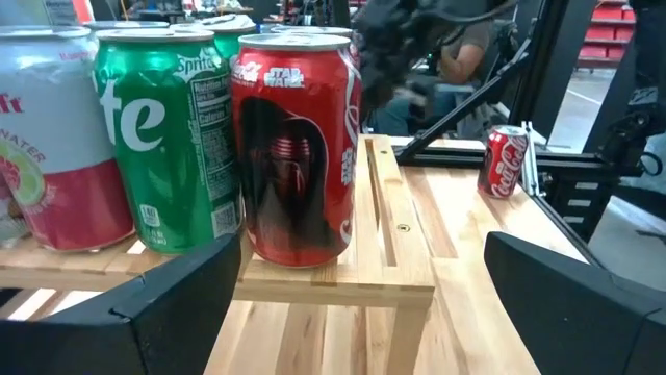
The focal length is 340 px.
Which side of the green can at (160, 66) would I tap, left or right as seen in the image, to move it closer to the red Coca-Cola can at (507, 140)? -> Left
Which way would a fan aimed from the green can at (160, 66) at the red Coca-Cola can at (507, 140) push the air, left or right as seen by the camera? -> Right
Suppose one were moved onto the camera's line of sight to the other, both keeping their distances. Which of the red Coca-Cola can at (507, 140) or the green can at (160, 66) would do the blocking? -> The green can
